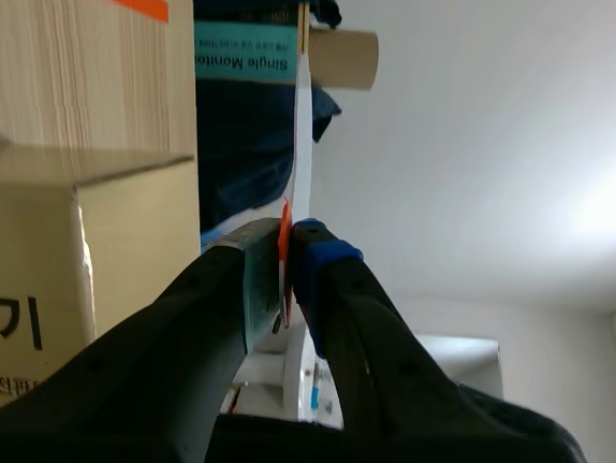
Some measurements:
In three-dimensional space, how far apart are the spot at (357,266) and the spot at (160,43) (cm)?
~37.4 cm

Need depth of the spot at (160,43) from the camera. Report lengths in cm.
~38.8 cm

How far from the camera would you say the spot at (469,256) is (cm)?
~191.8 cm

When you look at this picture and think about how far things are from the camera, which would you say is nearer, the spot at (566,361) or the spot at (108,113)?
the spot at (108,113)

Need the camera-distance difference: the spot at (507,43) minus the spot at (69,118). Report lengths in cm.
~70.3 cm

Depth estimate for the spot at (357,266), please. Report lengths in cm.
~9.6 cm

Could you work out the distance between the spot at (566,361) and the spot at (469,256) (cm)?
~95.9 cm

